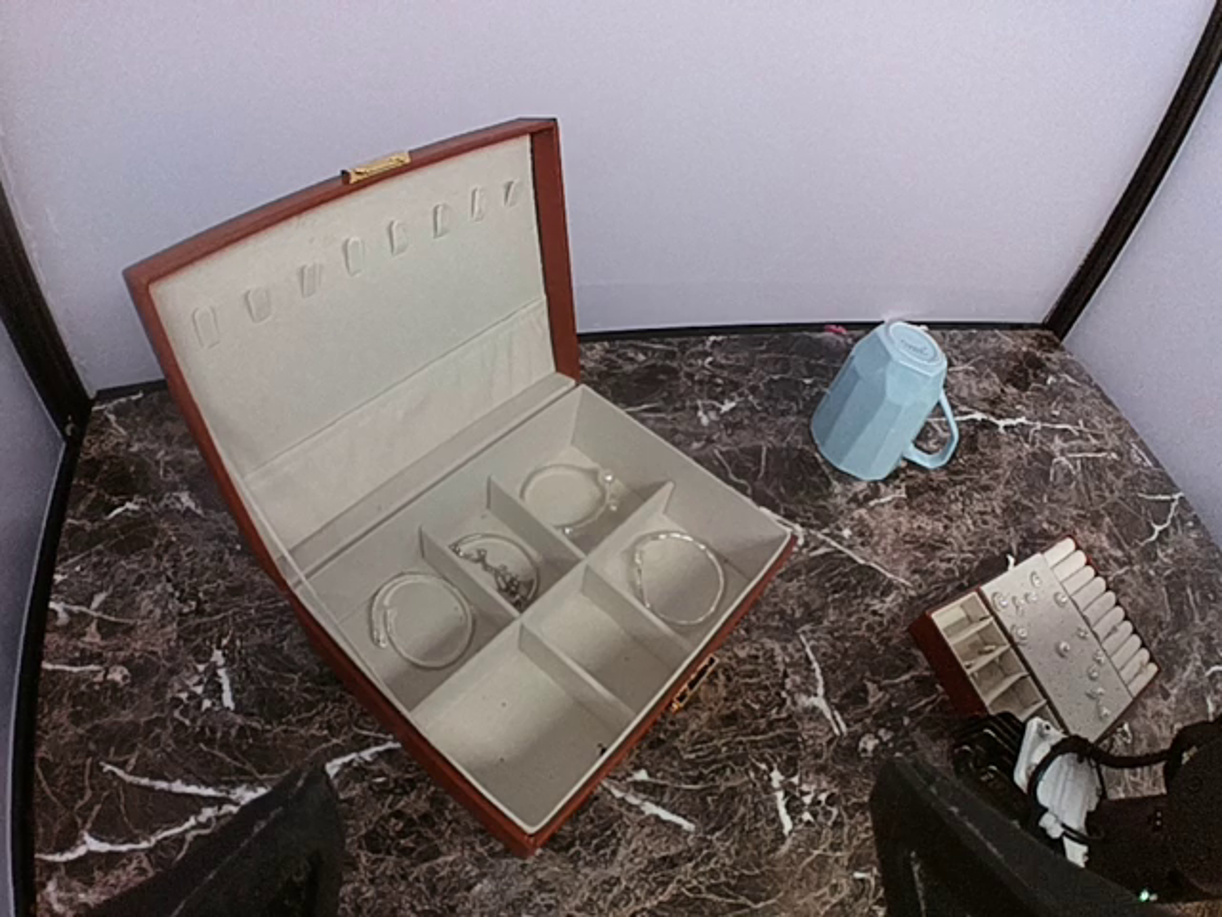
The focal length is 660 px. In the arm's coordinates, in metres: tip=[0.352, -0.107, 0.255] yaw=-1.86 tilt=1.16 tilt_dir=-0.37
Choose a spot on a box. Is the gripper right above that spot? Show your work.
Box: pixel (516, 572)
Spot straight below the gripper: (521, 904)
Offset right in the image ≈ -0.010 m
Offset up in the image ≈ 0.193 m
Image right, in the arm's axes = (cos(yaw), sin(yaw)) = (cos(-1.86), sin(-1.86)) = (-0.285, -0.958)
Image up, in the arm's axes = (-sin(yaw), cos(yaw)) = (0.958, -0.285)
Move = offset right × image right + offset up × image up = -0.010 × (-0.285, -0.958) + 0.193 × (0.958, -0.285) = (0.188, -0.045) m
Target = tip + move = (0.352, -0.107) + (0.188, -0.045) = (0.540, -0.152) m
Distance to move = √(0.188² + (-0.045)²) = 0.193 m
Lined up (within 0.02 m)? 0.193 ≥ 0.02, so no
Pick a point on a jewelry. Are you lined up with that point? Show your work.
Jewelry: pixel (659, 535)
Spot straight below the gripper: (521, 904)
Offset right in the image ≈ 0.078 m
Offset up in the image ≈ 0.225 m
Image right, in the arm's axes = (cos(yaw), sin(yaw)) = (cos(-1.86), sin(-1.86)) = (-0.285, -0.958)
Image up, in the arm's axes = (-sin(yaw), cos(yaw)) = (0.958, -0.285)
Move = offset right × image right + offset up × image up = 0.078 × (-0.285, -0.958) + 0.225 × (0.958, -0.285) = (0.193, -0.139) m
Target = tip + move = (0.352, -0.107) + (0.193, -0.139) = (0.545, -0.246) m
Distance to move = √(0.193² + (-0.139)²) = 0.238 m
Lined up (within 0.02 m)? 0.238 ≥ 0.02, so no
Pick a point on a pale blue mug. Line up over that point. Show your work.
Pale blue mug: pixel (888, 386)
Spot straight below the gripper: (521, 904)
Offset right in the image ≈ 0.238 m
Offset up in the image ≈ 0.310 m
Image right, in the arm's axes = (cos(yaw), sin(yaw)) = (cos(-1.86), sin(-1.86)) = (-0.285, -0.958)
Image up, in the arm's axes = (-sin(yaw), cos(yaw)) = (0.958, -0.285)
Move = offset right × image right + offset up × image up = 0.238 × (-0.285, -0.958) + 0.310 × (0.958, -0.285) = (0.229, -0.316) m
Target = tip + move = (0.352, -0.107) + (0.229, -0.316) = (0.581, -0.423) m
Distance to move = √(0.229² + (-0.316)²) = 0.390 m
Lined up to begin with (within 0.02 m)? 0.390 ≥ 0.02, so no
